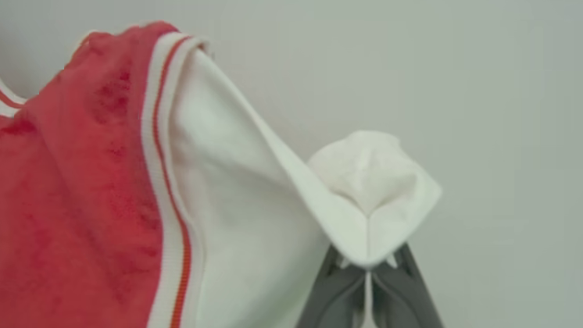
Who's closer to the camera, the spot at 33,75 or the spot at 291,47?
spot at 291,47
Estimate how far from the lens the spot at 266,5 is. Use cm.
21.7
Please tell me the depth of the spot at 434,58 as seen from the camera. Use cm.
19.9
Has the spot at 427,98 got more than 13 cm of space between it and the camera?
Yes.
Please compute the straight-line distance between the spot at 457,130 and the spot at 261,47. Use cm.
11.8
